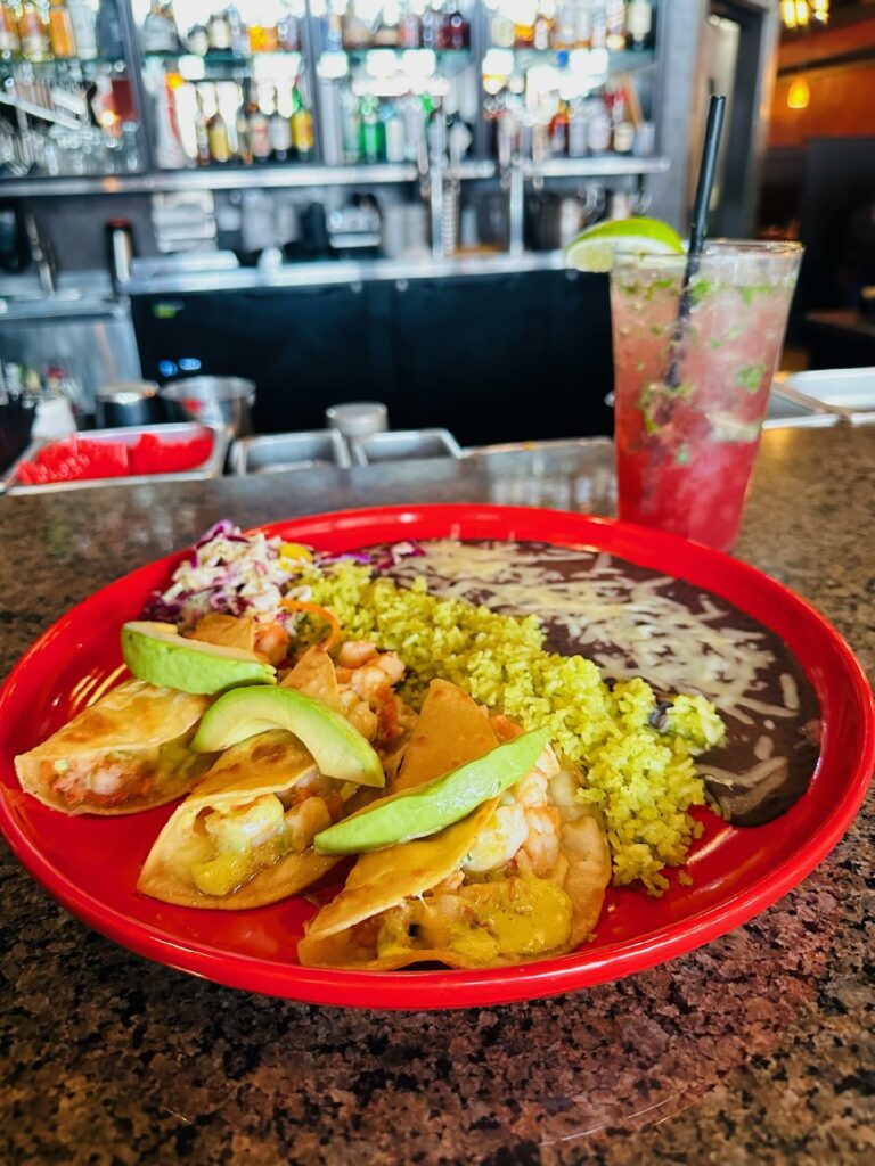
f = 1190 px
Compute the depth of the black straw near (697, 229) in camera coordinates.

53.1 cm

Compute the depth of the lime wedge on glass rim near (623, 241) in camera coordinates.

56.6 cm

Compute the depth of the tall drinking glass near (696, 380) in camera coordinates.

57.4 cm

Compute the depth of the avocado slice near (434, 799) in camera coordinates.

36.6 cm

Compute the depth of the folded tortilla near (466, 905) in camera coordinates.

36.6 cm

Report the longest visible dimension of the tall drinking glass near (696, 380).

14.3 cm

